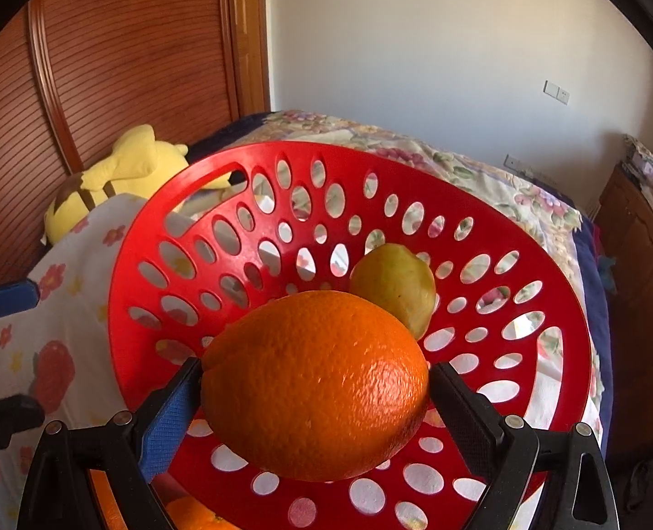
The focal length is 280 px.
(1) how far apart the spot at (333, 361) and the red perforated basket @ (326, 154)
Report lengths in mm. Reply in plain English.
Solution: Straight-line distance, the spot at (333, 361) to the red perforated basket @ (326, 154): 167 mm.
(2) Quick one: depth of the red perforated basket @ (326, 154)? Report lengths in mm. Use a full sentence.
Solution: In this image, the depth of the red perforated basket @ (326, 154) is roughly 200 mm.
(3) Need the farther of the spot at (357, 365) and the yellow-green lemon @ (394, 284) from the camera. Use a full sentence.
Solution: Checking the spot at (357, 365) against the yellow-green lemon @ (394, 284), the farther from the camera turns out to be the yellow-green lemon @ (394, 284).
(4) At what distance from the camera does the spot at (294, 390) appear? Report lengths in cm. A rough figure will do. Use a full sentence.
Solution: The spot at (294, 390) sits 7 cm from the camera.
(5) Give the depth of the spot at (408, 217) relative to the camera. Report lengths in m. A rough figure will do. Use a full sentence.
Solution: The spot at (408, 217) sits 0.21 m from the camera.
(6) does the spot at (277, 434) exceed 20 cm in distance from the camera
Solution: no
